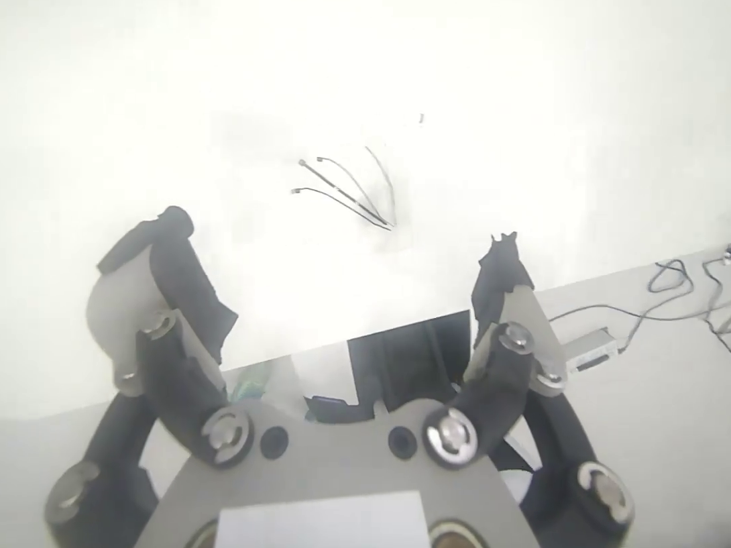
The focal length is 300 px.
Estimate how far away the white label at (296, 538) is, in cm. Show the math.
Actual span ≈ 3.4 cm
Opposite edges: (216, 538), (428, 538)
Span in the image = 428 − 216 = 212 px
Distance from the camera = focal length × actual span / span in the image = 300 × 3.4 / 212 = 4.8 cm
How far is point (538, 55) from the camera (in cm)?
25.1
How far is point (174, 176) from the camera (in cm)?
24.4
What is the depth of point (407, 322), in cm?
32.9
